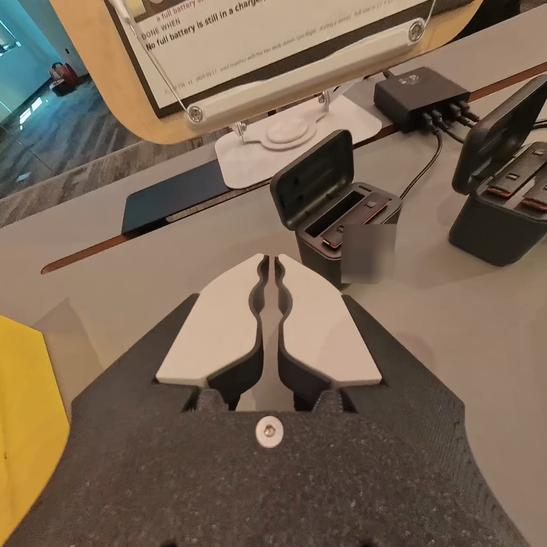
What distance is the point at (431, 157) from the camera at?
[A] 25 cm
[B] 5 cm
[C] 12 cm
[A]
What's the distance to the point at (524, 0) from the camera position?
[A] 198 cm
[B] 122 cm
[A]
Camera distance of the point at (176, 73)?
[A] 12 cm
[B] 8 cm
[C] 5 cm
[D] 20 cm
[D]
